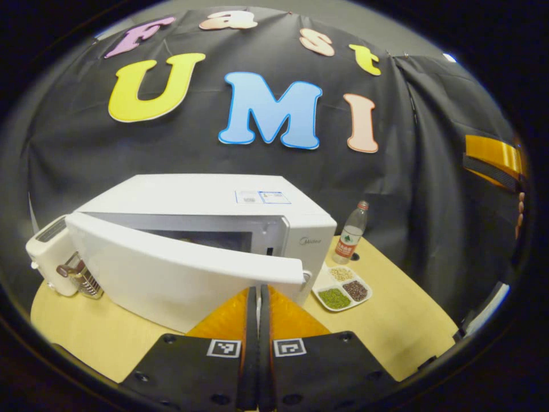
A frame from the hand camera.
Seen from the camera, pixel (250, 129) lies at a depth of 545 mm.
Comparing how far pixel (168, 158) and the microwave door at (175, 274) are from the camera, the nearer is the microwave door at (175, 274).
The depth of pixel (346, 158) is 667 mm.
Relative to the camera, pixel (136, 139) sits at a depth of 416 mm.
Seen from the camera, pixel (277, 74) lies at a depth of 491 mm.
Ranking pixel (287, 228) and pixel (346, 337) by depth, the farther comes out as pixel (287, 228).
